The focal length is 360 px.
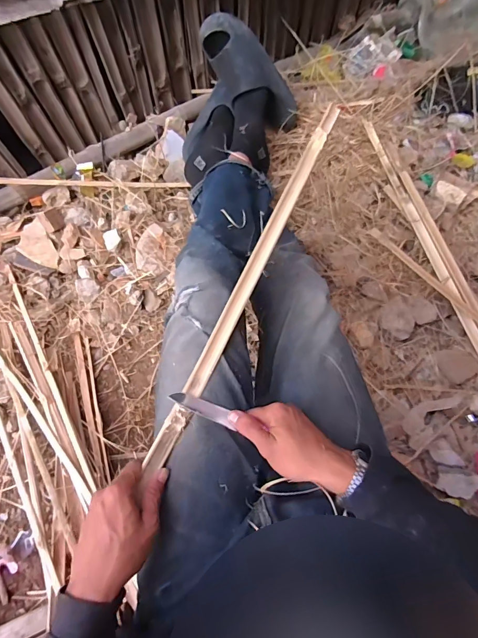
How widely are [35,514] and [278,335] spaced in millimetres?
562

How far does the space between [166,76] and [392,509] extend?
967 millimetres

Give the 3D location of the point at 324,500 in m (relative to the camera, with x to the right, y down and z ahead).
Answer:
(0.101, 0.214, 0.429)

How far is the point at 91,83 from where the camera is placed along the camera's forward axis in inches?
30.23

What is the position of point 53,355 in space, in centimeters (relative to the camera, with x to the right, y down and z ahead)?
(-39.9, 7.8, 75.9)

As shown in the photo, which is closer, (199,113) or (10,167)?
(10,167)

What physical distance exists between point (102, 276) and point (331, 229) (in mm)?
549

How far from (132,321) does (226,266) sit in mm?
372

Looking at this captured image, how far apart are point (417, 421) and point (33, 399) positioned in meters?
0.767

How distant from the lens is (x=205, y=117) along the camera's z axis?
87.6 cm

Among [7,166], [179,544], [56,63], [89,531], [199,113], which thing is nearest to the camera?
[89,531]

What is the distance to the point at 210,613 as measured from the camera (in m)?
0.363

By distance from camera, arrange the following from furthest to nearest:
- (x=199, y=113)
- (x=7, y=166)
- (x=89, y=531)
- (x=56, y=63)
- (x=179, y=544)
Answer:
(x=199, y=113) → (x=7, y=166) → (x=56, y=63) → (x=179, y=544) → (x=89, y=531)

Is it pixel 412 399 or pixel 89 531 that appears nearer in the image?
pixel 89 531

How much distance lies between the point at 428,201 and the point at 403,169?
98 millimetres

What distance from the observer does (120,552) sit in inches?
13.51

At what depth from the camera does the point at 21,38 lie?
0.643 meters

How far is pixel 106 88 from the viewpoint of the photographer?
0.789 metres

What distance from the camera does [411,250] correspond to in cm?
85.4

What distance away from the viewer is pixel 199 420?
0.442 metres

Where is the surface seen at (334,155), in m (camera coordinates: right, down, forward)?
(0.230, -0.398, 0.881)

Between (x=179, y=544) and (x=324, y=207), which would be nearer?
(x=179, y=544)

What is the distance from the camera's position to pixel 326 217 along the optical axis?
2.854ft
